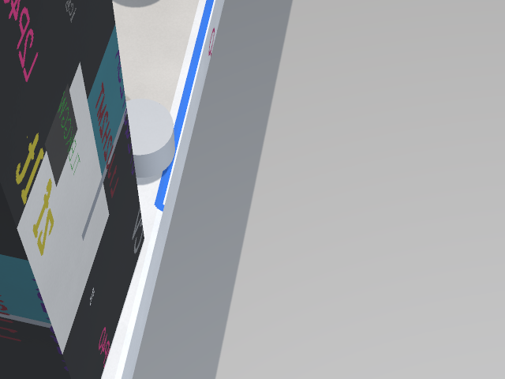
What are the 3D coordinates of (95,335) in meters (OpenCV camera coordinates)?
(-0.052, 0.049, 0.358)

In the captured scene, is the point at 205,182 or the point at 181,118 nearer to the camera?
the point at 181,118

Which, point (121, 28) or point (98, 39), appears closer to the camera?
point (98, 39)

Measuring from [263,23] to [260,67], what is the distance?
0.235 ft

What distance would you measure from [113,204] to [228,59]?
106.1 centimetres

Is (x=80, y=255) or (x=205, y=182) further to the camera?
(x=205, y=182)

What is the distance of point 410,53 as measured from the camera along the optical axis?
4.599 feet

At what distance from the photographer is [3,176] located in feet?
0.75

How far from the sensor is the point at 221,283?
123.4 cm

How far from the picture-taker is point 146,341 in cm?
119.7

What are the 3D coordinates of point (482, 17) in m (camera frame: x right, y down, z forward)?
(0.308, -0.230, 1.434)

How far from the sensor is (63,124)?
0.27m

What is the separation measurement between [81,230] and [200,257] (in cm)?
94.5

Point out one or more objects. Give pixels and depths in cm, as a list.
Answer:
- cap [151, 136]: 41.3 cm

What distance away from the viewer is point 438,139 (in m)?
1.34

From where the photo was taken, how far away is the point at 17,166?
23.6 cm

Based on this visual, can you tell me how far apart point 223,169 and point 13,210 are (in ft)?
3.51

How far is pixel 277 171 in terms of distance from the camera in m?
1.31
